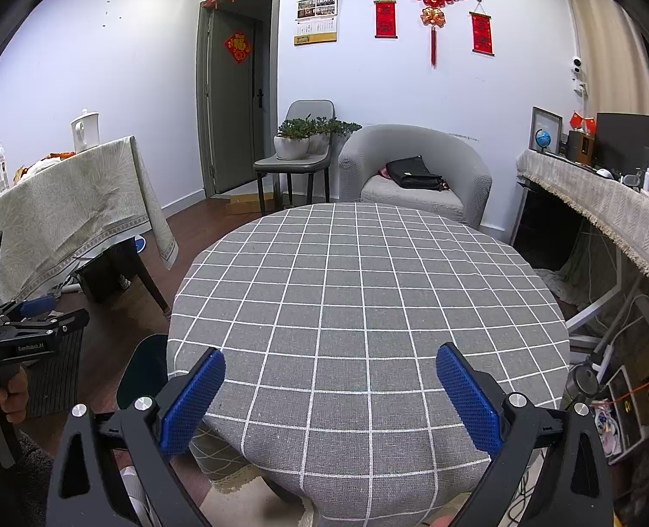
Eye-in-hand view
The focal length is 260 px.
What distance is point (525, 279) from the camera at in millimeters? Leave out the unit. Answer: 289
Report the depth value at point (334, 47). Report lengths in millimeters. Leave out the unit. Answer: 1325
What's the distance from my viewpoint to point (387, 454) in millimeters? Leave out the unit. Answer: 128
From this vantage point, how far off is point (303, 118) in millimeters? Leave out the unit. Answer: 1566
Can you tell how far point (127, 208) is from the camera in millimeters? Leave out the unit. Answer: 568
